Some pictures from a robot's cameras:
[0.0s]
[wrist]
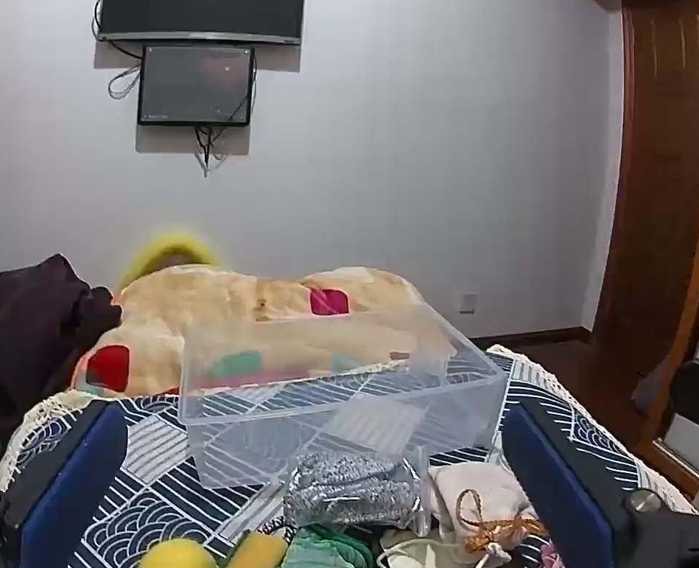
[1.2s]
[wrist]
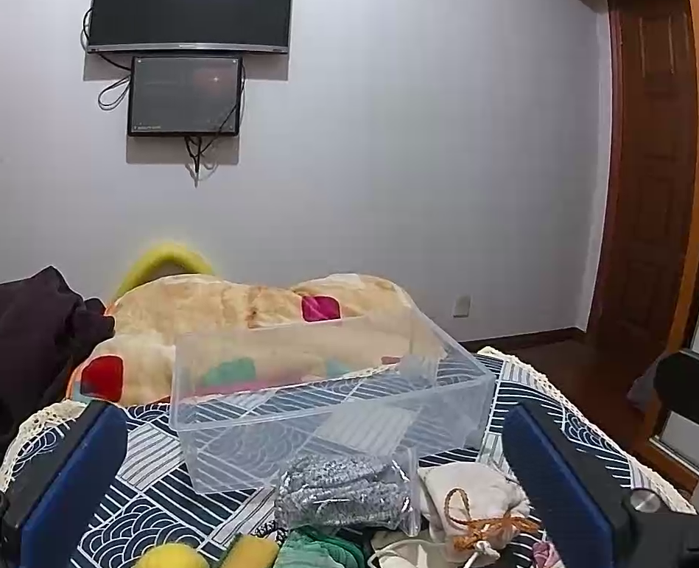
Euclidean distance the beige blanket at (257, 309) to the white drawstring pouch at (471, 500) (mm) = 727
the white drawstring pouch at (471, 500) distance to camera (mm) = 235
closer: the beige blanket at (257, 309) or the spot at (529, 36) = beige blanket at (257, 309)
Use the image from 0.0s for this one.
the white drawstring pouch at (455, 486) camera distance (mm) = 253
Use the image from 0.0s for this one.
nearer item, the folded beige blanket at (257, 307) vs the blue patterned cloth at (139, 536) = blue patterned cloth
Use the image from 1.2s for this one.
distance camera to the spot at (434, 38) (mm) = 1701
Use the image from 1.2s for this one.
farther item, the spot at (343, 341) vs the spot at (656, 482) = spot at (343, 341)
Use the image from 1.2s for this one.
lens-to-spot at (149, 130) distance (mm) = 1382
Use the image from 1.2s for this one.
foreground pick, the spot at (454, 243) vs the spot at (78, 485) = spot at (78, 485)
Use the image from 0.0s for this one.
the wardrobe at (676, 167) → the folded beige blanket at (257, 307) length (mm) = 2019
